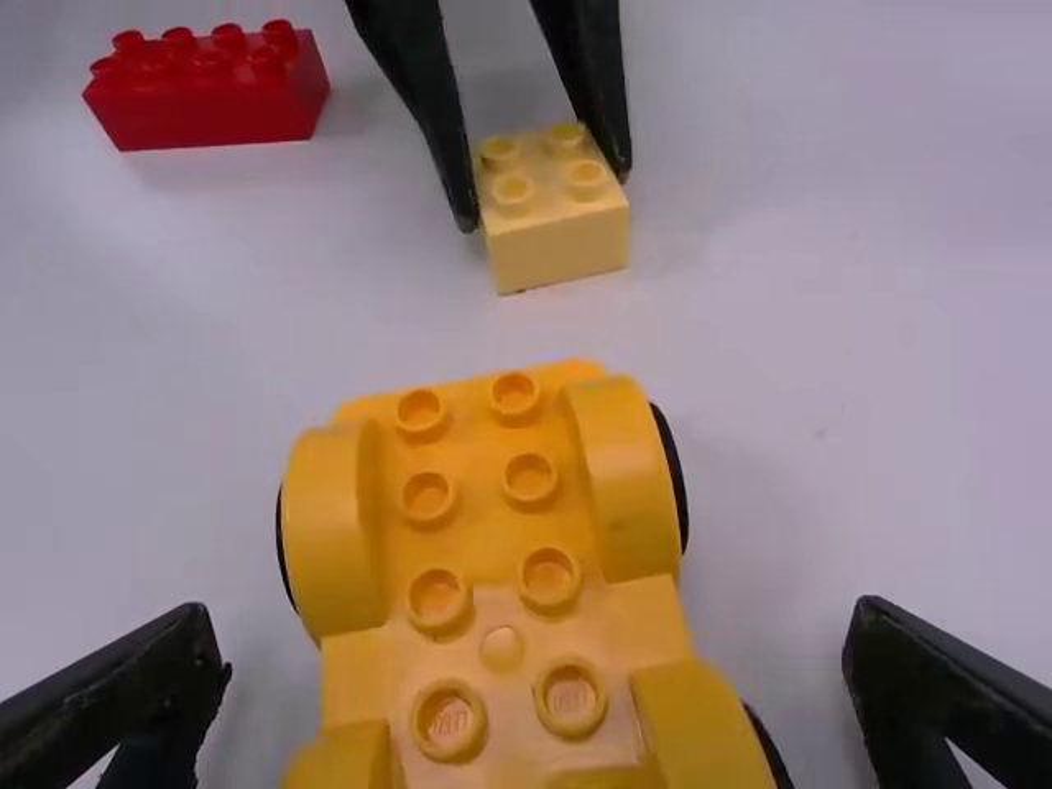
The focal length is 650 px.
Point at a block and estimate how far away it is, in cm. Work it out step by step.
Position in the image: (232, 86)
Edges: (82, 94), (325, 77)
Size in pixels = √((325 − 82)² + (94 − 77)²) = 244 px
True size ≈ 6.9 cm
Depth = focal length × true size ÷ size in pixels = 650 × 6.9 ÷ 244 = 18.4 cm
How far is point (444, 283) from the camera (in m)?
0.158
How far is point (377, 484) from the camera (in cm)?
9.9
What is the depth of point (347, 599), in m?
0.089
